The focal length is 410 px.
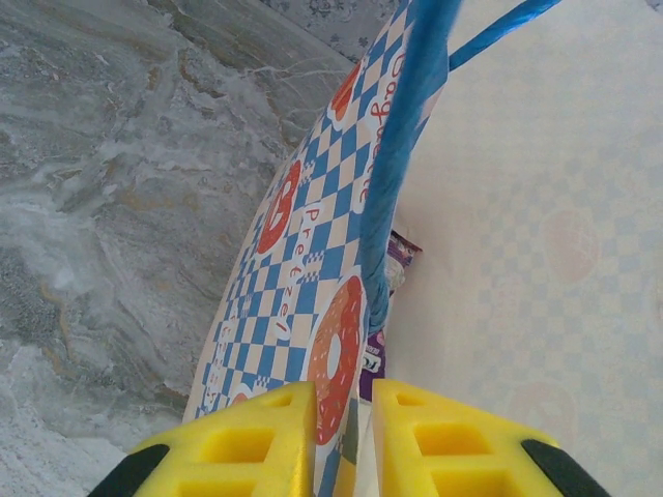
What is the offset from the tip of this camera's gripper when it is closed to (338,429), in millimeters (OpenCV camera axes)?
(-1, 8, 4)

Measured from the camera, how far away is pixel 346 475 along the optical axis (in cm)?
9.4

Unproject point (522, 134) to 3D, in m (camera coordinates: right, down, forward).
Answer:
(0.118, -0.073, 0.255)

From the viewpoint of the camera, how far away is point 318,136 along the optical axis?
18.2cm

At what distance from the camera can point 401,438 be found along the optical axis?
0.210 feet

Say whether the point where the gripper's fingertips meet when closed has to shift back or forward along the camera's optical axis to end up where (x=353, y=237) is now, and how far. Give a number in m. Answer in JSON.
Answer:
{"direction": "forward", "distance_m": 0.034}

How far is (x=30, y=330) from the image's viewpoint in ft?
0.902

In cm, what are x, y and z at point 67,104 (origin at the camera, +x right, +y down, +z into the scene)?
(-21.0, -11.4, 31.4)

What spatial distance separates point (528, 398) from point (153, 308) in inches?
10.92

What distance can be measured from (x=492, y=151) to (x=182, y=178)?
0.246 m

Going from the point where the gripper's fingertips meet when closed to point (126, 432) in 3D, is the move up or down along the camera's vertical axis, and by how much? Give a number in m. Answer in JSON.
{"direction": "down", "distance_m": 0.096}

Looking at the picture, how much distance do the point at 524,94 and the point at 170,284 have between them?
28.0 cm

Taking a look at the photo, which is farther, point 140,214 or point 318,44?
point 318,44

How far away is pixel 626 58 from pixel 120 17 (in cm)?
37.6

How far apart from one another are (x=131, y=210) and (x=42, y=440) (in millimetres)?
169

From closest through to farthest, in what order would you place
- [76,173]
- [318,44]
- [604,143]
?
1. [604,143]
2. [76,173]
3. [318,44]

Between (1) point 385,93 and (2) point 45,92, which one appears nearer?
(1) point 385,93

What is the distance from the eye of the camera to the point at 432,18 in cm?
11.4

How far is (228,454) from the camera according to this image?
71 mm

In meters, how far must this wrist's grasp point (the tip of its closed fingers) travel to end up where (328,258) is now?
0.057

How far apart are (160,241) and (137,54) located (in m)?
0.167

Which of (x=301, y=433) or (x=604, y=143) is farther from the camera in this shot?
(x=604, y=143)

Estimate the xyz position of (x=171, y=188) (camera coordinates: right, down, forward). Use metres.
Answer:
(-0.137, -0.050, 0.337)

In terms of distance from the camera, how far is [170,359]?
1.017 ft

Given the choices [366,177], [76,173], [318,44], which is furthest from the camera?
[318,44]

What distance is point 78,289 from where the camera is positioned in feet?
0.959

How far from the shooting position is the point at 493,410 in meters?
0.285
